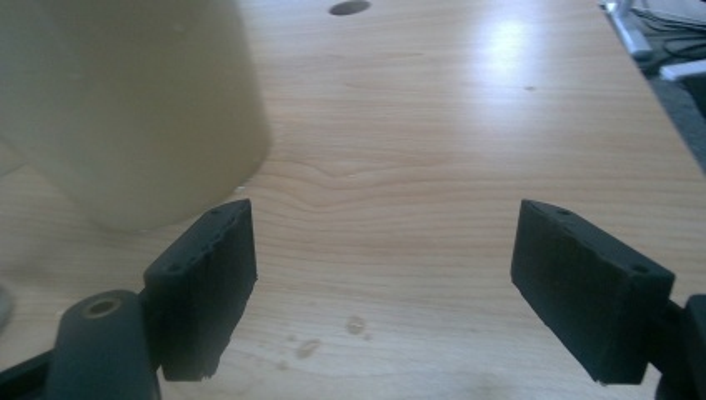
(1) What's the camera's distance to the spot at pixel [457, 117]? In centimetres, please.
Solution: 23.9 cm
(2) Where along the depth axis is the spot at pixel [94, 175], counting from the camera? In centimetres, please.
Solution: 17.9 cm
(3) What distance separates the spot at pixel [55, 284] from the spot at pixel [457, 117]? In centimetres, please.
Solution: 25.4 cm
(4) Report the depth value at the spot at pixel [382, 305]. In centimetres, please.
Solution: 15.6 cm
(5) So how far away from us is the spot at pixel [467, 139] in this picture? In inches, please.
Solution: 8.8 in
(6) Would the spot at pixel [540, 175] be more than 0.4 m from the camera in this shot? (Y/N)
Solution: N
